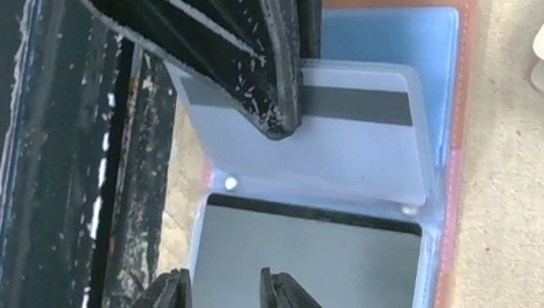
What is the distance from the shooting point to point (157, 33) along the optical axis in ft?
0.585

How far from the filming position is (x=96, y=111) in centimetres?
28.4

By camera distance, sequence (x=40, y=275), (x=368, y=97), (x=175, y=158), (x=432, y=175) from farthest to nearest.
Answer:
(x=40, y=275) > (x=175, y=158) > (x=432, y=175) > (x=368, y=97)

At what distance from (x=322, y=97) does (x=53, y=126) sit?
16.5 cm

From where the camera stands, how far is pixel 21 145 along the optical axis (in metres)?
0.301

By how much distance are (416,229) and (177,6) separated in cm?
10.6

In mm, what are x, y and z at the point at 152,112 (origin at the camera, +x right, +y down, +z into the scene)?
(-56, -19, 274)

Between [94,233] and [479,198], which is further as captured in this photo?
[94,233]

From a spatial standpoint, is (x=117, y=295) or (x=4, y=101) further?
(x=4, y=101)

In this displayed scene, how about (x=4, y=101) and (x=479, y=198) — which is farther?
(x=4, y=101)

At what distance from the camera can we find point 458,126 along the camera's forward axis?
212mm

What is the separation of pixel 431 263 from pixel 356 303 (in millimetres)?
29

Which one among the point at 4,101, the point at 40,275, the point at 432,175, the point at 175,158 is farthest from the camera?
the point at 4,101

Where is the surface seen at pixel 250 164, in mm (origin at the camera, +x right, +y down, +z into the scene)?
(-9, 4, 227)

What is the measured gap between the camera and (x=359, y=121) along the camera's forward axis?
0.621 ft

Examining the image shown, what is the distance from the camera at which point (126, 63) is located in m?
0.284

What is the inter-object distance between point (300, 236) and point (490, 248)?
64mm

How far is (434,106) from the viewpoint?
8.11 inches

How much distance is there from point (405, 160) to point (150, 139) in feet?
0.420

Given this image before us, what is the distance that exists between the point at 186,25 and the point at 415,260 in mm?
106

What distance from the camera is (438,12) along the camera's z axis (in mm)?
207

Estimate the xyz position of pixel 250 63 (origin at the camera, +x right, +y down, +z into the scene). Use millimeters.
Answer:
(-7, -27, 178)

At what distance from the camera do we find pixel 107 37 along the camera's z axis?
0.940ft
